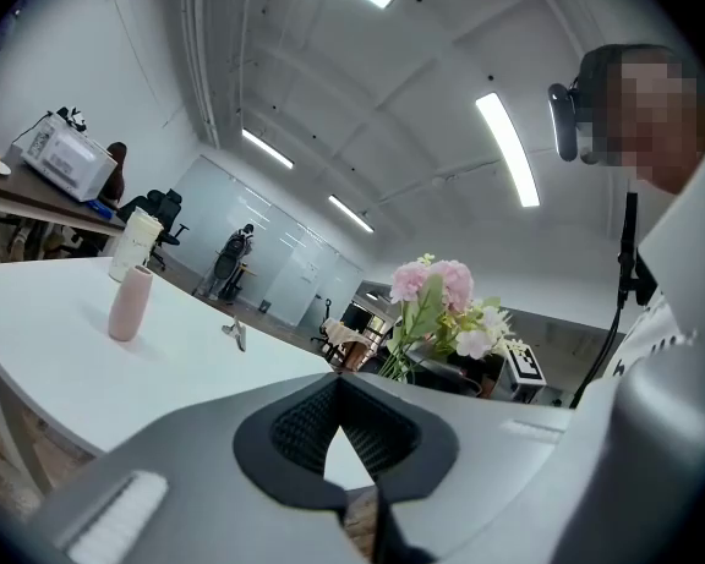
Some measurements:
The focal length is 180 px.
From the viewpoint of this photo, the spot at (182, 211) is 299.2 cm away.
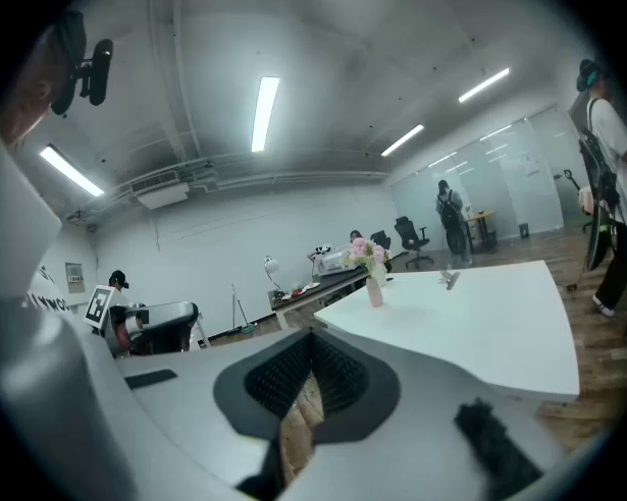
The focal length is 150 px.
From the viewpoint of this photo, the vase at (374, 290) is 60.2 cm away.
